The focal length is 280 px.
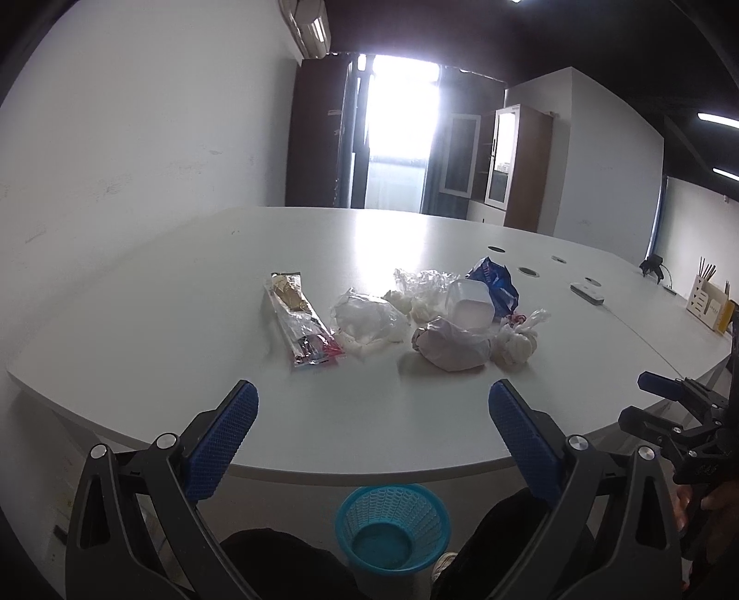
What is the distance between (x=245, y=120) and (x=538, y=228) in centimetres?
260.7

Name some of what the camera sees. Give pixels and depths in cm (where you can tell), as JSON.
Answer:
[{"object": "crumpled grey paper wad", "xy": [450, 344], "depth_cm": 29.4}, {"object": "blue mesh wastebasket", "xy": [392, 526]}, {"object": "knotted white bag", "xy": [515, 346], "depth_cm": 31.2}, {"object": "crumpled blue bag", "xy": [494, 281], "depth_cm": 43.7}, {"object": "wooden desk organiser", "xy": [706, 300]}, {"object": "white plastic cup", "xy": [469, 304], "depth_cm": 35.4}]

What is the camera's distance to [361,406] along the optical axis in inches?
9.90

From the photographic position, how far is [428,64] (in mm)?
2531

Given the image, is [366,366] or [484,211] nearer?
[366,366]

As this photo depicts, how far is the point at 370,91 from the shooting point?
2.786 m

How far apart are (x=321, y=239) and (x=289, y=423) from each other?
23.26 inches

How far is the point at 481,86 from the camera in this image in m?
2.515

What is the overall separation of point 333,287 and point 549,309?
415 millimetres

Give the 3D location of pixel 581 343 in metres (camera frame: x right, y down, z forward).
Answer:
(0.348, 0.062, 0.378)

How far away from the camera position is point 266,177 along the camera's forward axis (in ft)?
5.698

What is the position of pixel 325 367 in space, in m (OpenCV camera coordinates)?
(-0.051, 0.065, 0.296)

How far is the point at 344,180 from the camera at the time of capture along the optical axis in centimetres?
313.1

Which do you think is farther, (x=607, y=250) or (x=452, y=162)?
(x=452, y=162)

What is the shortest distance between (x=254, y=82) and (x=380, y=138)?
7.687ft

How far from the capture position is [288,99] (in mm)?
1803

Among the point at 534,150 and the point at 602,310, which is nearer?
the point at 602,310

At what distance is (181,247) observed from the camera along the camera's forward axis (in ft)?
2.046
